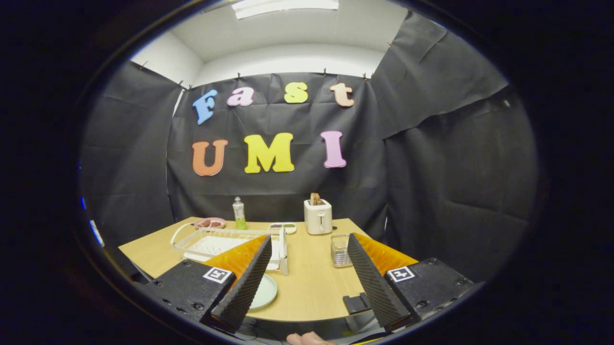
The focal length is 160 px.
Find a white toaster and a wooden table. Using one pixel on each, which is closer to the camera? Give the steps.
White toaster: pixel (318, 216), depth: about 72.4 cm
Wooden table: pixel (312, 287), depth: about 30.6 cm
Compare the depths: 30.6 < 72.4
Closer to the camera: wooden table
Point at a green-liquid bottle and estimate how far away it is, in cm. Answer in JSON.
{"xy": [238, 213], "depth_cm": 75.0}
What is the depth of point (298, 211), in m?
1.074
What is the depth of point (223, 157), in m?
1.000
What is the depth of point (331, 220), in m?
0.738
